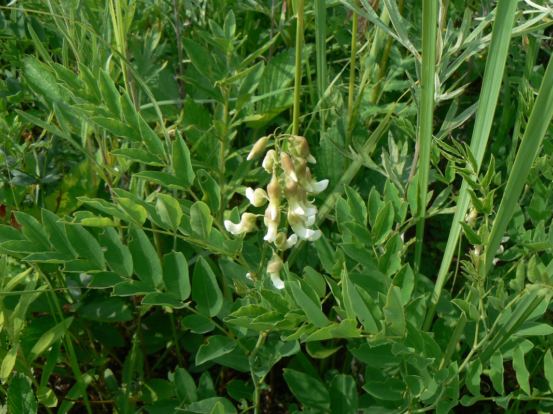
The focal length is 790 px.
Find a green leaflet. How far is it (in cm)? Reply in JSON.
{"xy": [206, 289], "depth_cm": 42.3}
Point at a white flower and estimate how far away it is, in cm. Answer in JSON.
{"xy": [302, 228], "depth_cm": 39.4}
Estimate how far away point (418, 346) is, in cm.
39.0
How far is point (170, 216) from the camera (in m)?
0.39
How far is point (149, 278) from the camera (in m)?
0.41
